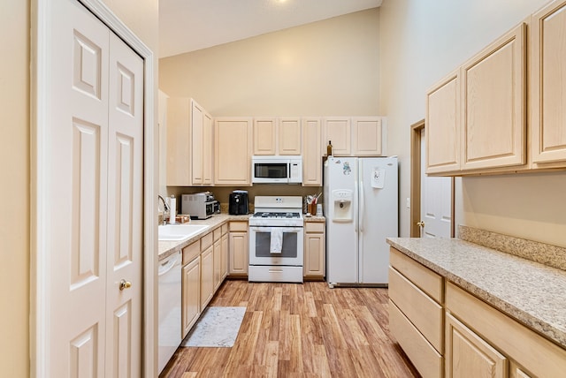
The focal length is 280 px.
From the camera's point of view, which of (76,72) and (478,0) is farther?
(478,0)

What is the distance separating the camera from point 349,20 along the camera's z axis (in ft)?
14.3

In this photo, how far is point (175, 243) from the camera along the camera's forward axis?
2021 mm

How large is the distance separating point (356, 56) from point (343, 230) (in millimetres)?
2707

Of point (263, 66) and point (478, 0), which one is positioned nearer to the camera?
point (478, 0)

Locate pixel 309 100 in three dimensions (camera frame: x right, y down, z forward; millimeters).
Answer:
(420, -1385, 4426)

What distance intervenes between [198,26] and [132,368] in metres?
3.82

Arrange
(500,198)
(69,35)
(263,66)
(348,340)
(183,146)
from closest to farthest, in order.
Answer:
(69,35) → (500,198) → (348,340) → (183,146) → (263,66)

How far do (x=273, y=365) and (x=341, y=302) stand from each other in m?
1.34

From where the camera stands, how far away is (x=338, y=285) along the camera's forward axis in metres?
3.65

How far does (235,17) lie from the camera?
12.2ft

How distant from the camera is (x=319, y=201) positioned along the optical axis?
4367 mm

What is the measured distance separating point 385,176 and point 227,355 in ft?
8.62

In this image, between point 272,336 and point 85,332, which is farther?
point 272,336

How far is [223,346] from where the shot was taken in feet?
7.46

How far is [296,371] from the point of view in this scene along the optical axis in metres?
1.98

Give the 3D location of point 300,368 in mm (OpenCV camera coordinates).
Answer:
(122, 1270, 2004)

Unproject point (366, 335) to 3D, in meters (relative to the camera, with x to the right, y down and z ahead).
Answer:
(0.72, 1.27, 2.46)

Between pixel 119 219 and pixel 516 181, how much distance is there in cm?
218

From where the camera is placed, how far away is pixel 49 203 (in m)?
0.88

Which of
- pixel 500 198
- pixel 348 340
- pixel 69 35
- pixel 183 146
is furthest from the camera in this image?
pixel 183 146

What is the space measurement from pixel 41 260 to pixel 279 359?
179cm

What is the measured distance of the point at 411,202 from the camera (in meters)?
3.20
